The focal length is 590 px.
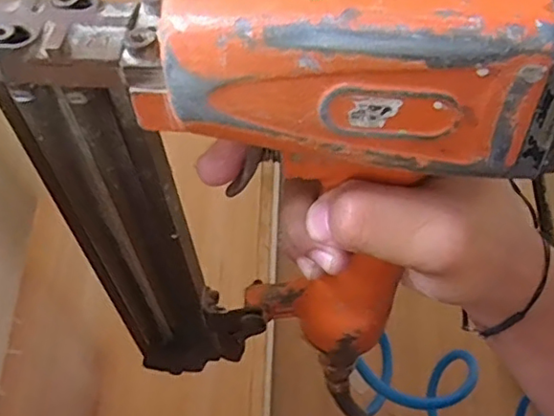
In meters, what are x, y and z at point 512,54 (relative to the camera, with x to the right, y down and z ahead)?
(0.056, -0.037, 0.136)

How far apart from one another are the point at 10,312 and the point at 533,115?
0.605ft

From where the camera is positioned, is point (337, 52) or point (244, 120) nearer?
point (337, 52)

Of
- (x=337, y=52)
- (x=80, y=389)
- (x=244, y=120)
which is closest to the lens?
(x=337, y=52)

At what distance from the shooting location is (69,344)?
0.30m

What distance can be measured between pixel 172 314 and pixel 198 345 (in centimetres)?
4.3

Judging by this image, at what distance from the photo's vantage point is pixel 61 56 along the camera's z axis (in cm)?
17.0

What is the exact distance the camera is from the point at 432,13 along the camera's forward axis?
138 millimetres

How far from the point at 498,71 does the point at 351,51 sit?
36 mm

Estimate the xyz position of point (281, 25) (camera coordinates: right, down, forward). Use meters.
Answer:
(0.002, -0.044, 0.146)

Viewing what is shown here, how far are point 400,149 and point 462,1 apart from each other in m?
0.04

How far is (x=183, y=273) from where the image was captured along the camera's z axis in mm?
265

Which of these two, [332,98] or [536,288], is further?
[536,288]

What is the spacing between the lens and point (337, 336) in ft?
0.90

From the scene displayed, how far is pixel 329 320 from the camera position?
0.27 meters

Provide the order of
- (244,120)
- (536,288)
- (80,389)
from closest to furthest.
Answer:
(244,120)
(536,288)
(80,389)

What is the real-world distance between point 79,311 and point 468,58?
0.24 metres

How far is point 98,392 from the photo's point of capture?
0.33 metres

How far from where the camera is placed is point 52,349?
0.28m

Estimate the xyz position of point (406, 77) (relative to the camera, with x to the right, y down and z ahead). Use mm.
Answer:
(32, -32, 146)

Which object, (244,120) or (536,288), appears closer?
(244,120)

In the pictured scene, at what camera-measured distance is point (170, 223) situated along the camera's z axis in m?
0.24
